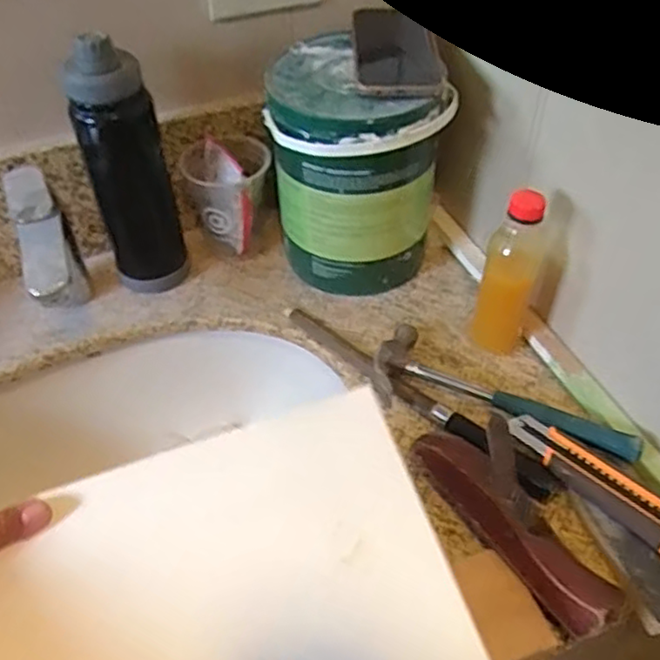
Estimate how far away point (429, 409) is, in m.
0.635
